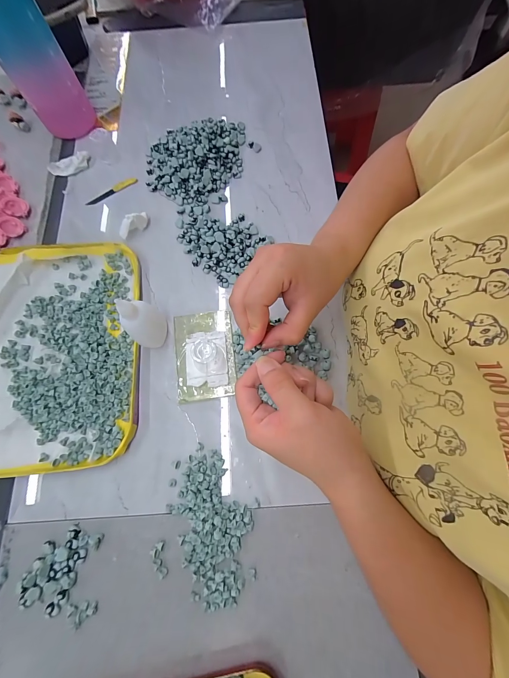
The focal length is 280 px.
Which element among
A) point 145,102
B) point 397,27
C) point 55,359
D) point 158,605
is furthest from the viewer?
point 397,27

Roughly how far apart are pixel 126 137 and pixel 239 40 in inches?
11.42

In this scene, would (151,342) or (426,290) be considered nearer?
(426,290)

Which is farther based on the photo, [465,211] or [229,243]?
[229,243]

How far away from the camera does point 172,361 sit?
1.107 feet

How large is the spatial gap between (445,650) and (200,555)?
8.13 inches

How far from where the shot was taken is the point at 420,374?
0.205 metres

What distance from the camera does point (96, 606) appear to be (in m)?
0.270

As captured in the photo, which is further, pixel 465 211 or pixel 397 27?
pixel 397 27

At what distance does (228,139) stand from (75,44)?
0.385m

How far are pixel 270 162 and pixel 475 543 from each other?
0.484 metres

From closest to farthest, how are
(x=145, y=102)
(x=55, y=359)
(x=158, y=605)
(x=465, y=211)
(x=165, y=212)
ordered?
1. (x=465, y=211)
2. (x=158, y=605)
3. (x=55, y=359)
4. (x=165, y=212)
5. (x=145, y=102)

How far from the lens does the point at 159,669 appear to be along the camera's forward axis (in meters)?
0.258

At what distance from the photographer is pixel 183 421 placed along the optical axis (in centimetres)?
31.9

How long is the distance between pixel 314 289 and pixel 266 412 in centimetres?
10.2

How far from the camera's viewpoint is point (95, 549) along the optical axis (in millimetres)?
284

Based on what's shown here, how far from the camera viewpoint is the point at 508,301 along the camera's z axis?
158 mm

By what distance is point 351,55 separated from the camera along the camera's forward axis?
2.593 ft

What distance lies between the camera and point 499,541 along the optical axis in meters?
0.165

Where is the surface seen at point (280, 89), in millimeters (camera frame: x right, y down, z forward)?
(44, -416, 464)

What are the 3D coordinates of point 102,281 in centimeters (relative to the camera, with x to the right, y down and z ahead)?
(-19.6, -7.5, 36.6)

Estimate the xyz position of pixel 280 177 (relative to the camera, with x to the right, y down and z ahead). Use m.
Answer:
(0.039, -0.241, 0.414)

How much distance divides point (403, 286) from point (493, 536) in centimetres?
17.1
